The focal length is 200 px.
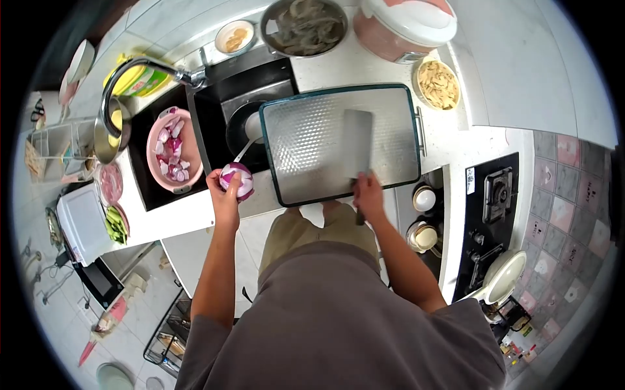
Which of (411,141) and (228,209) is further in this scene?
(411,141)

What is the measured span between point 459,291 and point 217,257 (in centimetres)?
147.2

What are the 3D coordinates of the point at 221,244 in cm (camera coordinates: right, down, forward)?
(-19.5, 9.8, 35.9)

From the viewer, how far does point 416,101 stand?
502 mm

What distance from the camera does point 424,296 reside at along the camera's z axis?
318 millimetres

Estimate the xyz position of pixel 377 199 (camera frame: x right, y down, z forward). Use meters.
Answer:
(0.140, 0.010, 0.469)

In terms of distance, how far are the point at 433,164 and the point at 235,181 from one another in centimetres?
56.4

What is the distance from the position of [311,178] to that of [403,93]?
14.06 inches

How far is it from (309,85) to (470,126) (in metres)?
0.511

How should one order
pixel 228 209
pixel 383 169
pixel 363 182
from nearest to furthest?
pixel 228 209 → pixel 363 182 → pixel 383 169

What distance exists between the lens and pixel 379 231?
1.425 ft

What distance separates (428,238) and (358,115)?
3.582 feet

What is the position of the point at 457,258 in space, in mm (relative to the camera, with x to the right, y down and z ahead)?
(596, 270, 675)

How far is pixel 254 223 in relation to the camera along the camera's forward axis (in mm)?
1399

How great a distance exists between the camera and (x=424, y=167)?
554 mm

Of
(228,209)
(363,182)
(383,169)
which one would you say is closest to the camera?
(228,209)

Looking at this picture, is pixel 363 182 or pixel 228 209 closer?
pixel 228 209

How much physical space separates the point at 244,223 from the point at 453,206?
4.318ft

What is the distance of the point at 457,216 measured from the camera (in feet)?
2.023

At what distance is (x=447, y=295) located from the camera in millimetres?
737

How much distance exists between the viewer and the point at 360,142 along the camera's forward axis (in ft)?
1.586

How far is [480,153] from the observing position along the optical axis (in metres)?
0.559
